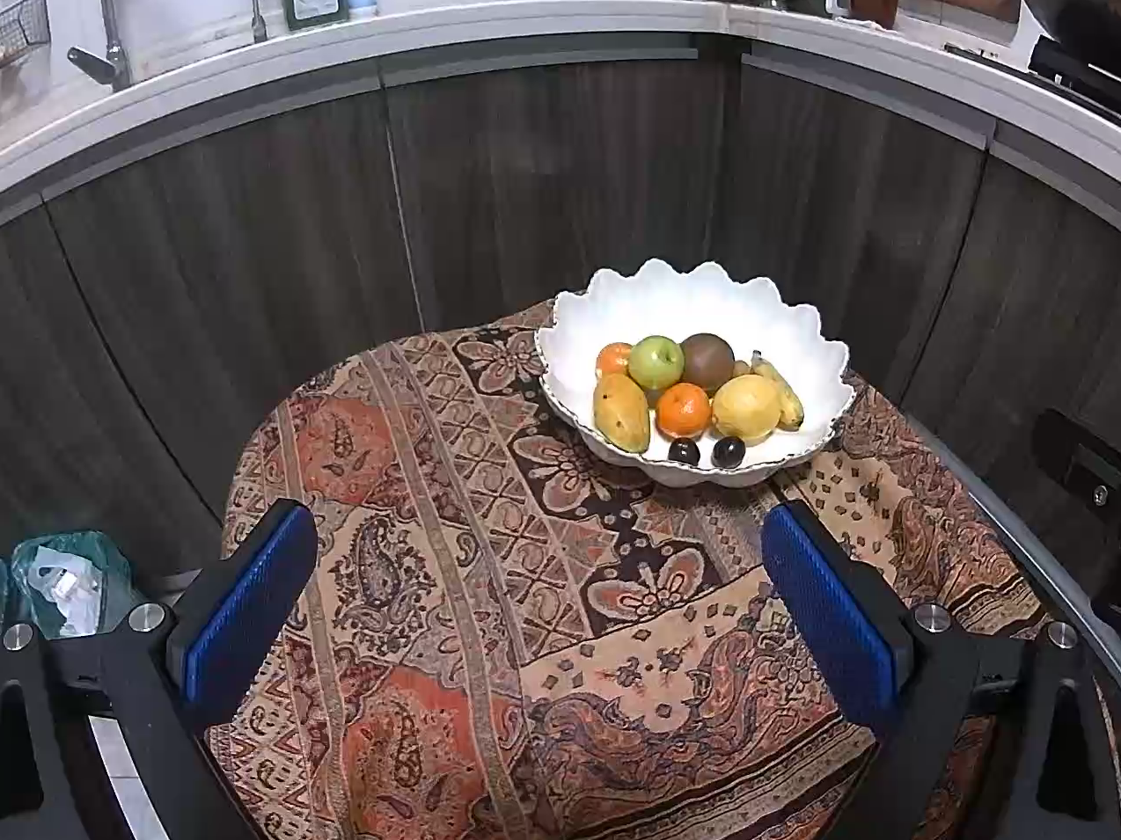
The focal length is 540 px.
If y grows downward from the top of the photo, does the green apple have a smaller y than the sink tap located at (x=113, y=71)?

no

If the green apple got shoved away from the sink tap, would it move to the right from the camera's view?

yes

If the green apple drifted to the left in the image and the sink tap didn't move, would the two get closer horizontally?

yes

